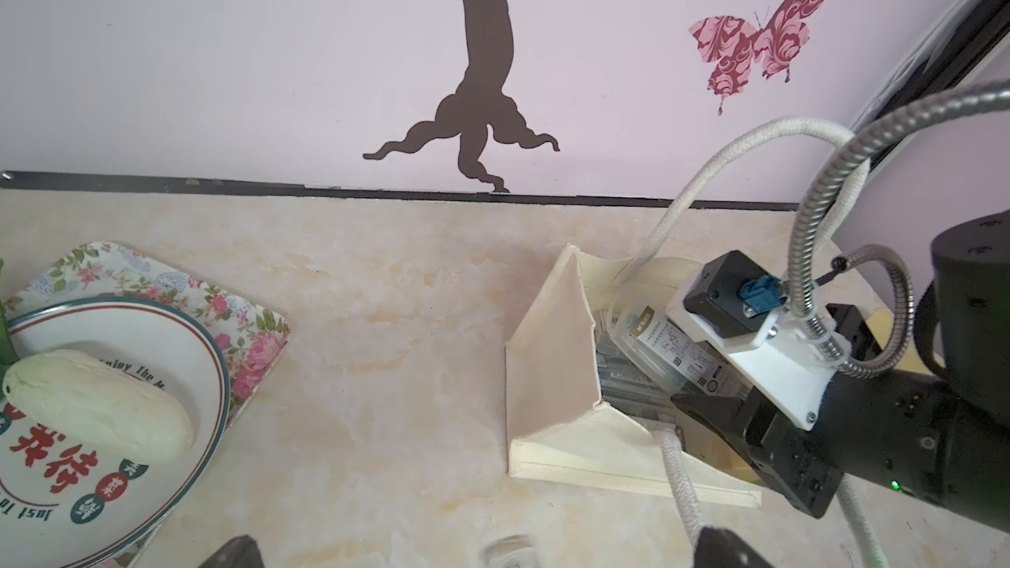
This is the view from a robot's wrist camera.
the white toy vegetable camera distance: 30 cm
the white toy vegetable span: 12 cm
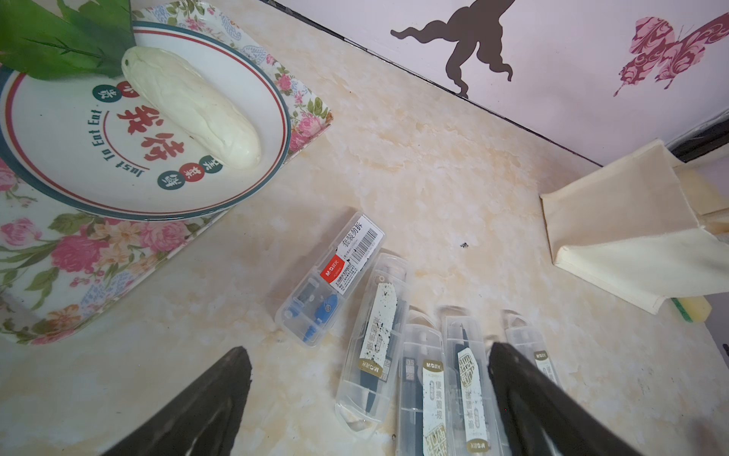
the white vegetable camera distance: 20 cm
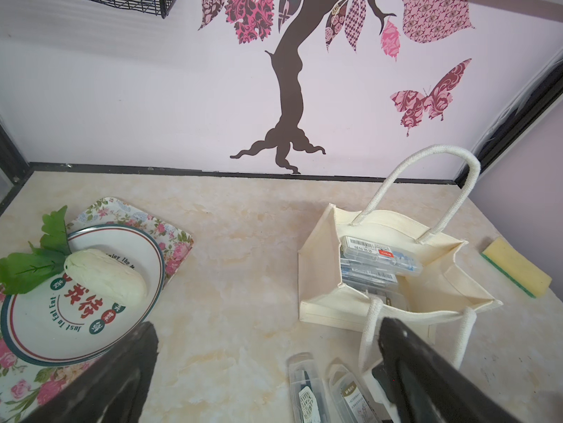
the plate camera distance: 32 cm
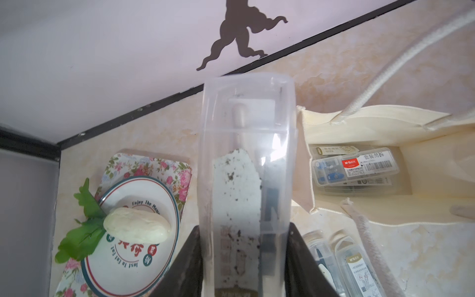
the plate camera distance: 31 cm
